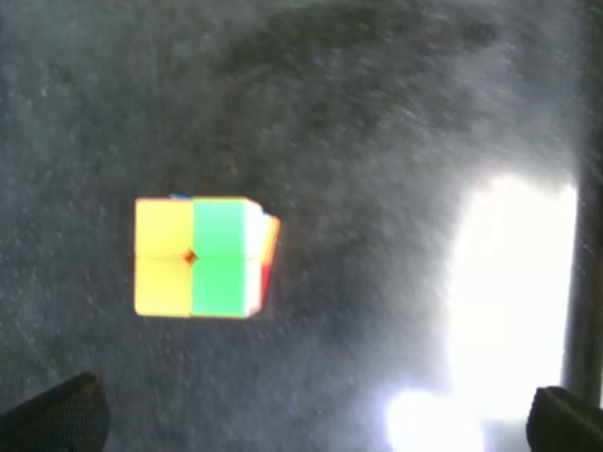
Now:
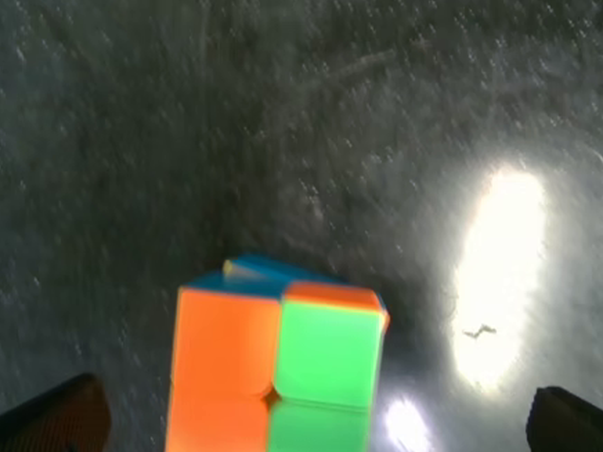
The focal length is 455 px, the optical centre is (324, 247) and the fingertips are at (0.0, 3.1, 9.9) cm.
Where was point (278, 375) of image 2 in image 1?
[193, 243]
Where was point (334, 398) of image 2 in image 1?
[224, 251]
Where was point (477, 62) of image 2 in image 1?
[324, 65]
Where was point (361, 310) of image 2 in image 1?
[235, 200]
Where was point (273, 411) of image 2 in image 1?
[192, 265]
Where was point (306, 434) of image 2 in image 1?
[211, 276]
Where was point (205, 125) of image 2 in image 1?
[159, 122]
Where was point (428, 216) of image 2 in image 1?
[303, 164]
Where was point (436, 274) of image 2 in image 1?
[314, 201]
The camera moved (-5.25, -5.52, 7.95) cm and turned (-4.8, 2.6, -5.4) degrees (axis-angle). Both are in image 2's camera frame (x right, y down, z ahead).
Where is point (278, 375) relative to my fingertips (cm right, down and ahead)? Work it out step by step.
Same point in image 1: (193, 243)
Lens distortion: small
Corrected for the turn = (193, 243) rotated by (4.8, -2.6, 5.4) degrees = (172, 191)
Parallax in y = 191 - 375 = -184 px
Pixels from centre = 191 - 247 = -56 px
Depth = (focal length * move down - pixels from centre * move ahead) / parallax = (455 * (-5.52) - (-56) * 7.95) / (-184) = (-2511.6 - (-445.2)) / (-184) = -2066.4 / (-184) = 11.2 cm
Right of the camera = (x - centre x) * depth / focal length = (278 - 324) * 11.2 / 455 = -1.1 cm
Down from the camera = (y - centre y) * depth / focal length = (375 - 247) * 11.2 / 455 = 3.2 cm
From the fingertips = (right, down, depth) - fingertips = (-1.1, 3.2, 11.2) - (0.0, 3.1, 9.9) = (-1.1, 0.1, 1.3) cm
Would the fingertips close on that exact spot? maybe
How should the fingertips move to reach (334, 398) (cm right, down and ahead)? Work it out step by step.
Same point in image 1: (224, 251)
Lens distortion: small
Corrected for the turn = (224, 251) rotated by (4.8, -2.6, 5.4) degrees = (204, 202)
Parallax in y = 202 - 398 = -196 px
Pixels from centre = 202 - 247 = -45 px
Depth = (focal length * move down - pixels from centre * move ahead) / parallax = (455 * (-5.52) - (-45) * 7.95) / (-196) = (-2511.6 - (-357.75)) / (-196) = -2153.85 / (-196) = 11.0 cm
Right of the camera = (x - centre x) * depth / focal length = (334 - 324) * 11.0 / 455 = 0.2 cm
Down from the camera = (y - centre y) * depth / focal length = (398 - 247) * 11.0 / 455 = 3.7 cm
From the fingertips = (right, down, depth) - fingertips = (0.2, 3.7, 11.0) - (0.0, 3.1, 9.9) = (0.2, 0.6, 1.1) cm
Would the fingertips close on that exact spot? maybe
